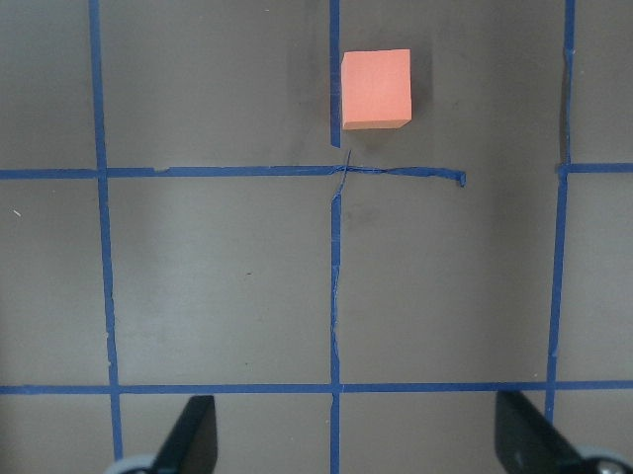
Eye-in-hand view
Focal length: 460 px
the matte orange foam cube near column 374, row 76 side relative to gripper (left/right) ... right
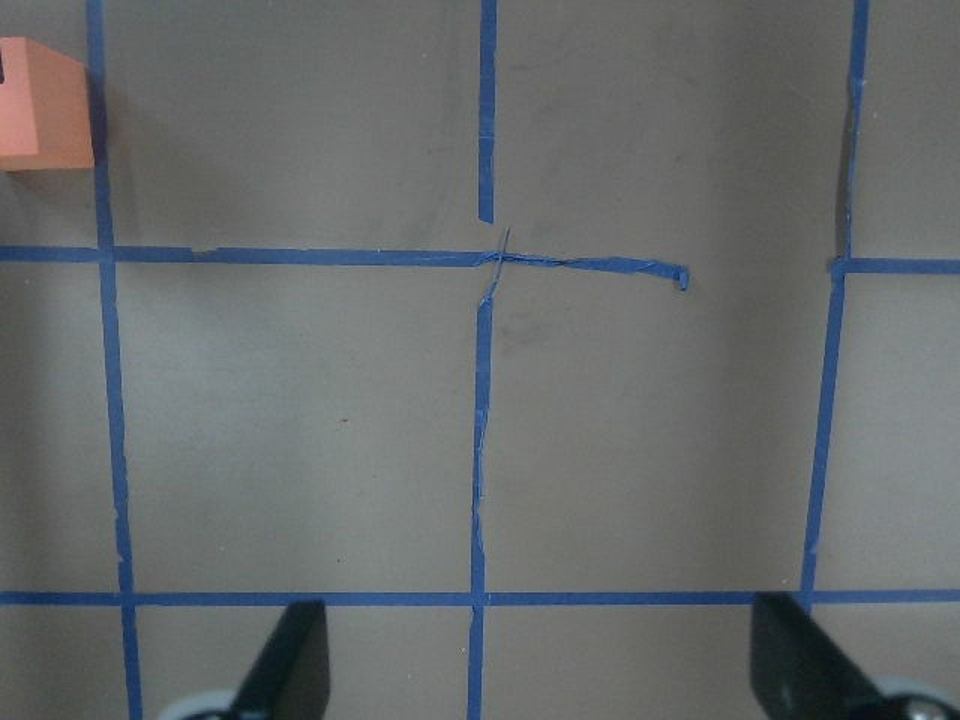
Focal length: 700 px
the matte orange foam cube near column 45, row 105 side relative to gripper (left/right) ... left
